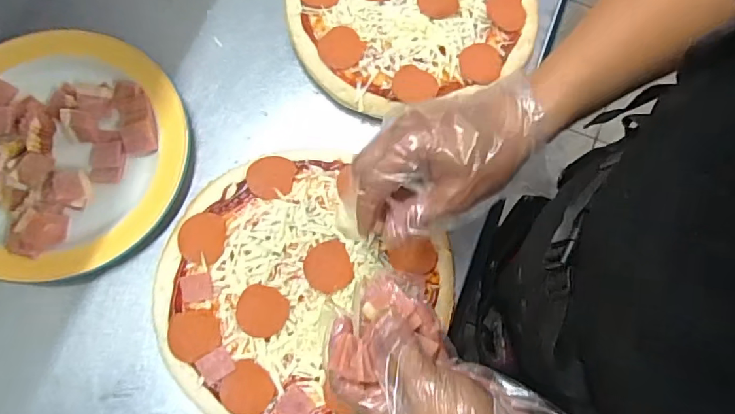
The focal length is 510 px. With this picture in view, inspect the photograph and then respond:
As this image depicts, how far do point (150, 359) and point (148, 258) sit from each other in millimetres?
92

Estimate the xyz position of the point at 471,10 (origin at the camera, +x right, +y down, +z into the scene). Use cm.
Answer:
(11.1, -20.9, 53.5)

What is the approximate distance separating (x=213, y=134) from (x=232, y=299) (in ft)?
0.557

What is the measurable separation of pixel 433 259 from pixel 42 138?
15.35 inches

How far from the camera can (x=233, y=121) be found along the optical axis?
52.5cm

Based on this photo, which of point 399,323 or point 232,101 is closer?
point 399,323

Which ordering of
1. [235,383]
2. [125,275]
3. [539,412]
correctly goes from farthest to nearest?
1. [125,275]
2. [235,383]
3. [539,412]

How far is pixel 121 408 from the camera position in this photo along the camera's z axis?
0.466 meters

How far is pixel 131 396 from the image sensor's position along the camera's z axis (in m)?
0.467

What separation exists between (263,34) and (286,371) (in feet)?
1.125

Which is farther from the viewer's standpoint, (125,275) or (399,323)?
(125,275)

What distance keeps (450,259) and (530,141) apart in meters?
0.169

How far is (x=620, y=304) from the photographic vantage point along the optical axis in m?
0.290

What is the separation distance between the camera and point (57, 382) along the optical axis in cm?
47.0

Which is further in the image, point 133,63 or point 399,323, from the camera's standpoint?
point 133,63

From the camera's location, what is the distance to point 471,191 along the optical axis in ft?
1.120

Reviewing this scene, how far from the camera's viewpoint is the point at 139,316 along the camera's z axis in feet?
1.577

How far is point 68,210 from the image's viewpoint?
491 mm

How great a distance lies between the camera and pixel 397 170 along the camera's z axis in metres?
0.340

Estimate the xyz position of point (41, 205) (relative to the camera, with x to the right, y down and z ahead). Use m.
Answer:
(-0.296, -0.002, 0.481)

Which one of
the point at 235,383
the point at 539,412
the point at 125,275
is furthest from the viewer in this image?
the point at 125,275

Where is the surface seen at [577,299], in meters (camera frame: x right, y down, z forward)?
(0.130, 0.057, 0.310)

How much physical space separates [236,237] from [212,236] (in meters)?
0.022
